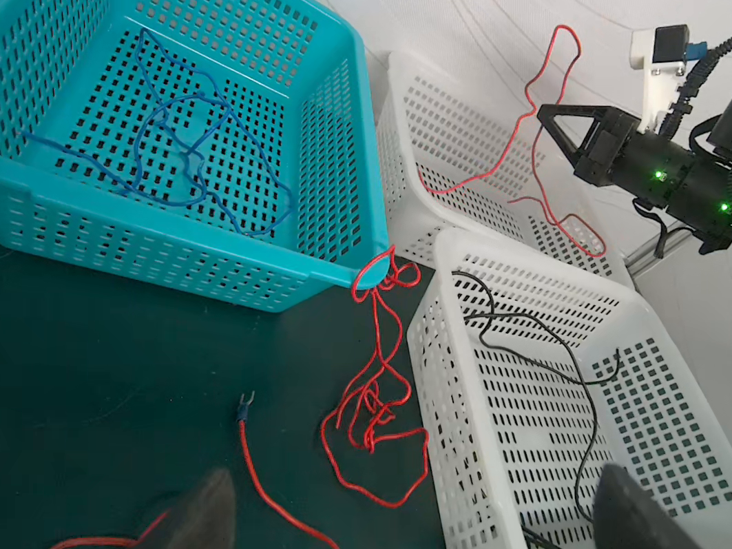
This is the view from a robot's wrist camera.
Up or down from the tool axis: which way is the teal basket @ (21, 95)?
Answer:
up
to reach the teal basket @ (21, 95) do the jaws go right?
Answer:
no
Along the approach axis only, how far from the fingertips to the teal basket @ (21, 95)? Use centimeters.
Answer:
25 cm
